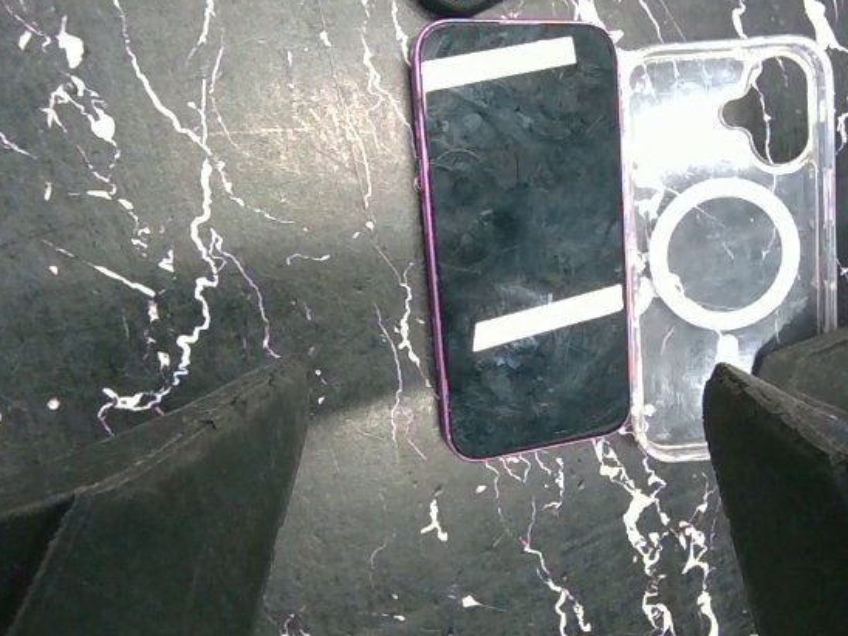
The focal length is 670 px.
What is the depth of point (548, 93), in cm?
22.7
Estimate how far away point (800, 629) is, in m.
0.100
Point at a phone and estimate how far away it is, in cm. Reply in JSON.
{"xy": [514, 81], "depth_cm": 22.3}
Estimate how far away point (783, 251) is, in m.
0.273
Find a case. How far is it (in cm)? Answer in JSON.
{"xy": [732, 212], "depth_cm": 26.3}
